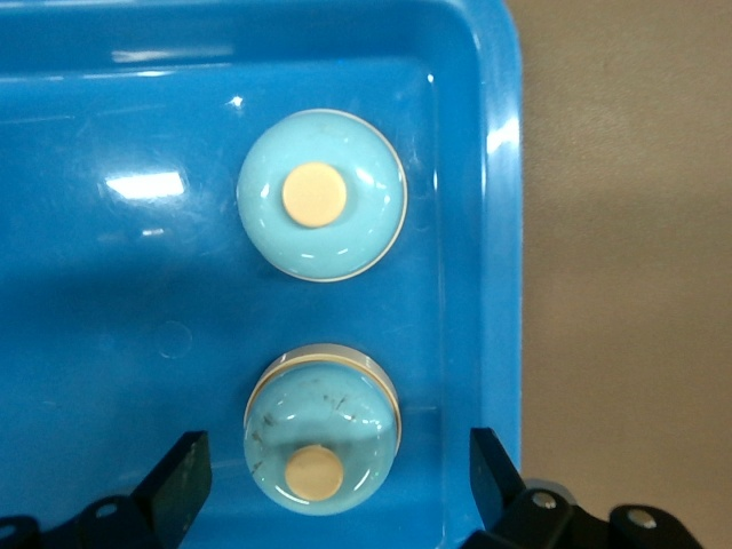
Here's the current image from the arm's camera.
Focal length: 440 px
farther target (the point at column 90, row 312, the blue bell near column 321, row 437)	The point at column 90, row 312.
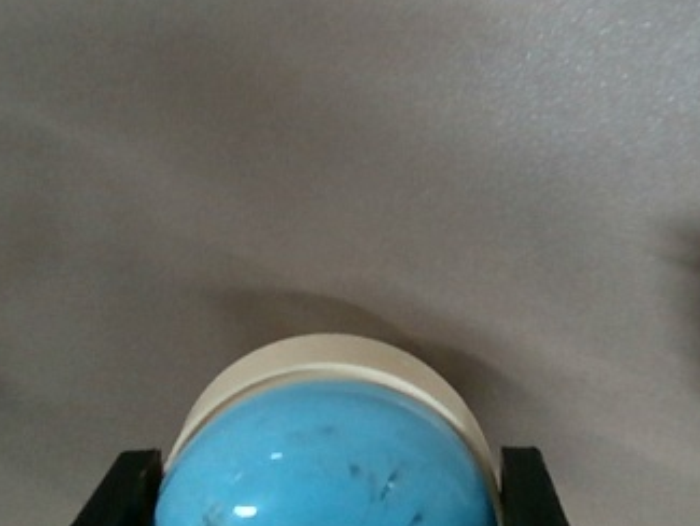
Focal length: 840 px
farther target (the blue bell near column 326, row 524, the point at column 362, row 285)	The point at column 362, row 285.
